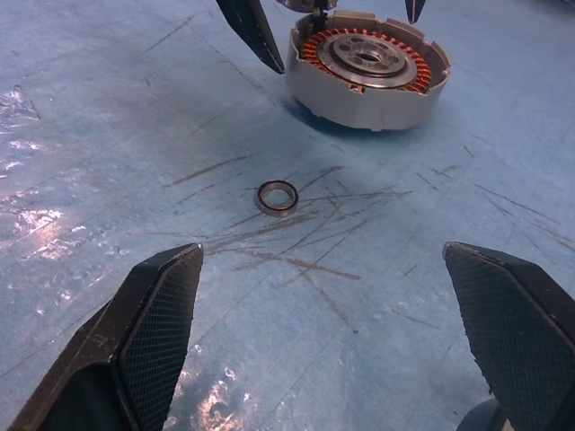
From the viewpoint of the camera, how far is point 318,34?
0.225m

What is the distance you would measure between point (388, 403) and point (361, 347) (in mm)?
21

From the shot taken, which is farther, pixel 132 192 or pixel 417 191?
pixel 417 191

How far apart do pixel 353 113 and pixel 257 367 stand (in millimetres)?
137

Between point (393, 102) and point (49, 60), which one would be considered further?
point (49, 60)

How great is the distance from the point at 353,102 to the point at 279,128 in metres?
0.045

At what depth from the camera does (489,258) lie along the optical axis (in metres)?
0.083

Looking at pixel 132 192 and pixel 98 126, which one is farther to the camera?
pixel 98 126

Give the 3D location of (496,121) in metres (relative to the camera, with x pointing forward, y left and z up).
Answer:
(0.241, -0.145, 0.065)

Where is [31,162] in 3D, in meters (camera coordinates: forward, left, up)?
(0.171, 0.124, 0.026)

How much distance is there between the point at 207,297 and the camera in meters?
0.142

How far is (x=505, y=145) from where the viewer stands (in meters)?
0.225

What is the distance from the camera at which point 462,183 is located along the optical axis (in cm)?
19.9

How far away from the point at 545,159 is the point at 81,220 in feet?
0.877

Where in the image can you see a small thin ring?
(278, 197)

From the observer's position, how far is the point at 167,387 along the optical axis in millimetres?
76

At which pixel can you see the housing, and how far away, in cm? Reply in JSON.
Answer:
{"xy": [368, 68], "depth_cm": 20.2}

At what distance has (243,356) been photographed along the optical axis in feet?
0.427

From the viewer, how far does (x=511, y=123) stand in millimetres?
242
